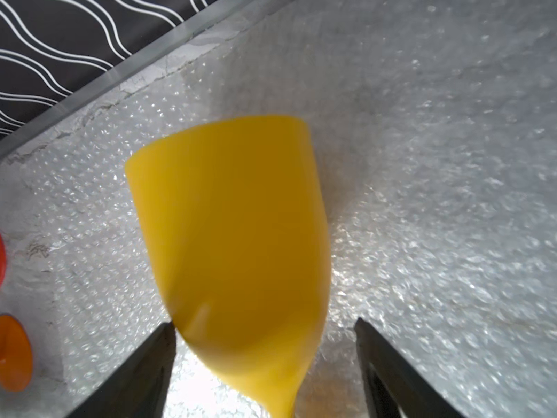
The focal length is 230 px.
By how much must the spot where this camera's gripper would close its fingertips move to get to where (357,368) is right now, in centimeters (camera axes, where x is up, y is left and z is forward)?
(-3.8, -4.9, 4.5)

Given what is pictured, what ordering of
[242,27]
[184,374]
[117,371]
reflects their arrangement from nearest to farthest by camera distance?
[117,371], [242,27], [184,374]

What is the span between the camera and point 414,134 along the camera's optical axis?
0.126 meters

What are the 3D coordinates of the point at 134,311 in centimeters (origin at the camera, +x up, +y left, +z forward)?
(-7.5, 11.4, 18.2)

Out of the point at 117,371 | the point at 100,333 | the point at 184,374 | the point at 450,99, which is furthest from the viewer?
the point at 100,333

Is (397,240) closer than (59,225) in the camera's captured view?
Yes

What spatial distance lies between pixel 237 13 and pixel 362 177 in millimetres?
126

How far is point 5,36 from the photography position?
0.162 metres

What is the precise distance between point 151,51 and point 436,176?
0.204m

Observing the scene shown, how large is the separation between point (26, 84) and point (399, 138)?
310 millimetres

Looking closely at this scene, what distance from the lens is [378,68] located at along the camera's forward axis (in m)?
0.129

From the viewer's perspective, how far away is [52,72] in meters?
0.196

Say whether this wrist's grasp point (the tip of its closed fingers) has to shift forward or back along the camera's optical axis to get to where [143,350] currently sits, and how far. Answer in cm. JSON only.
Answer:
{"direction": "back", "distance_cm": 1.9}

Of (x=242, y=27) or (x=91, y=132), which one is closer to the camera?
(x=242, y=27)

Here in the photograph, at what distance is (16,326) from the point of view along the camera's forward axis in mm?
222

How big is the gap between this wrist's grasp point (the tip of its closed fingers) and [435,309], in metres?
0.092

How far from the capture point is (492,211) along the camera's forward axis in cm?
11.9

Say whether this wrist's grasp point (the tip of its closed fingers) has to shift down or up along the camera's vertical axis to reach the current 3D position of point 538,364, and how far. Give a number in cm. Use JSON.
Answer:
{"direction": "down", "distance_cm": 2.0}

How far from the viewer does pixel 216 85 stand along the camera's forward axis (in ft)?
0.507

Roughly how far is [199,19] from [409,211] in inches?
6.95

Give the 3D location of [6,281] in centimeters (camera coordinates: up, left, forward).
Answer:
(-6.8, 27.3, 22.4)

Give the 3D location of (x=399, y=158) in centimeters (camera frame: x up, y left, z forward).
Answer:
(2.6, -6.5, 12.8)

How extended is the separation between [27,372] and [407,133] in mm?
376

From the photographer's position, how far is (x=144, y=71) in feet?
0.561

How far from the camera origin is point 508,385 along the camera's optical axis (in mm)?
123

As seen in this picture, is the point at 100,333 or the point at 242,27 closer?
the point at 242,27

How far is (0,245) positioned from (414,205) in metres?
0.365
